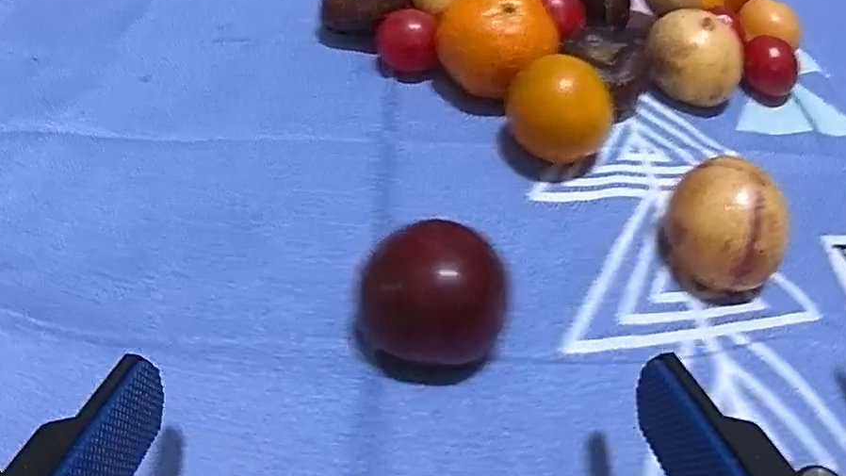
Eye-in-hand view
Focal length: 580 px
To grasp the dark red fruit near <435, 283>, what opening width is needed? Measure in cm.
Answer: About 3.5cm, judging by the image.
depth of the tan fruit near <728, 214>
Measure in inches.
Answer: 6.0in.
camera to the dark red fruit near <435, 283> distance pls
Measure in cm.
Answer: The dark red fruit near <435, 283> sits about 13.2cm away.
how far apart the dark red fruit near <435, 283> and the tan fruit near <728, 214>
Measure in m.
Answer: Best guess: 0.092m.
